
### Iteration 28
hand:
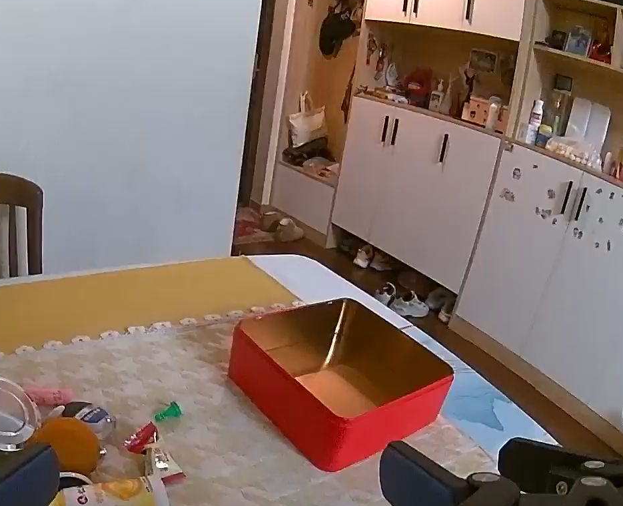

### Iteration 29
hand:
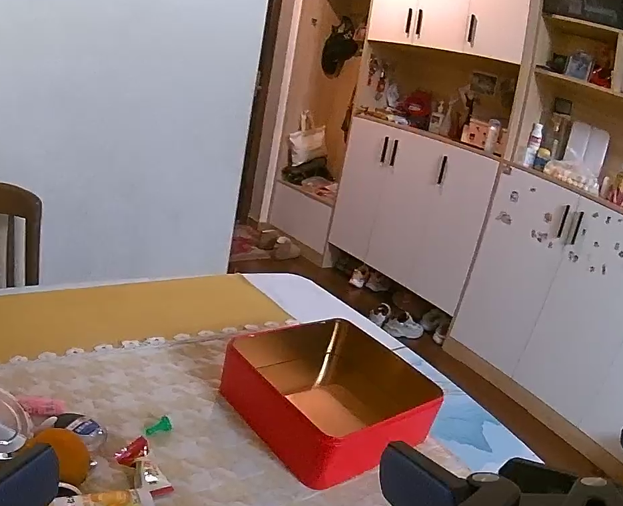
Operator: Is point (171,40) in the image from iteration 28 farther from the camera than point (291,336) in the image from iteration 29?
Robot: Yes.
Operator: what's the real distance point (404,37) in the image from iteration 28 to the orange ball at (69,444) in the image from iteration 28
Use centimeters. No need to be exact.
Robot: Approx. 292 centimetres.
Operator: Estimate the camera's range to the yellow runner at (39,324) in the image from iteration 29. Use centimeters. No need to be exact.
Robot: Approx. 57 centimetres.
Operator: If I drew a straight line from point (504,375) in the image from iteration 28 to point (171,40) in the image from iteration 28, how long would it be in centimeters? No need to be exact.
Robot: Approx. 188 centimetres.
